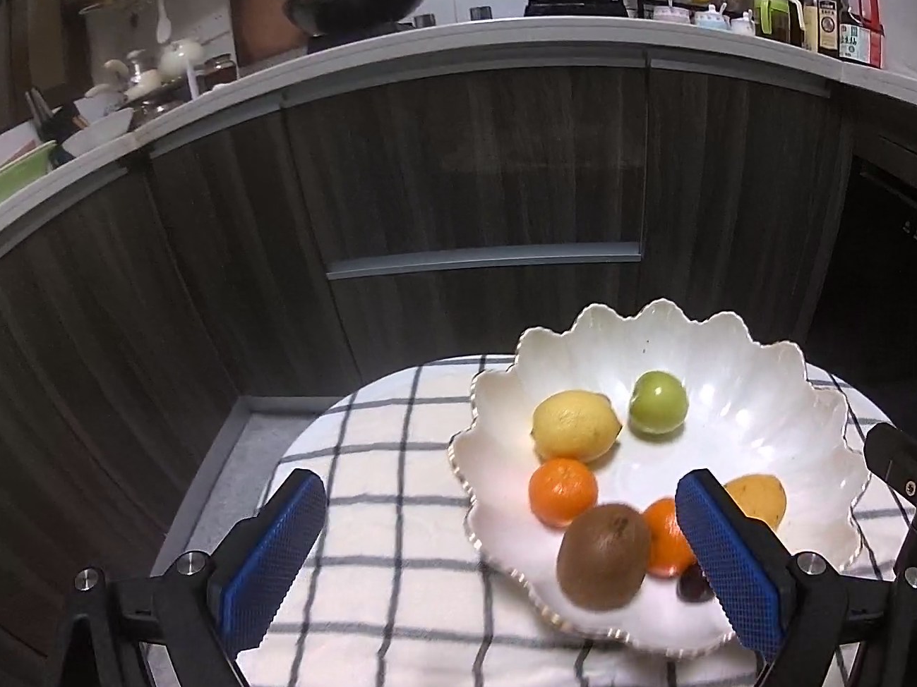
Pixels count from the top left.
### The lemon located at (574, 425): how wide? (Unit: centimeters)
Around 6.4 centimeters

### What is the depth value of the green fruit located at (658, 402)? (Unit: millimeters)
Around 307 millimeters

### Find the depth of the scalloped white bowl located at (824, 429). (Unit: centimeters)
Around 25.4 centimeters

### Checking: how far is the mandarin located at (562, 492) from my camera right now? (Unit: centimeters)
Around 26.2 centimeters

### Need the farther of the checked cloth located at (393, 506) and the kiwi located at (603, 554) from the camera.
The checked cloth

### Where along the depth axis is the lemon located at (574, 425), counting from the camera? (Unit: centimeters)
Around 28.5 centimeters

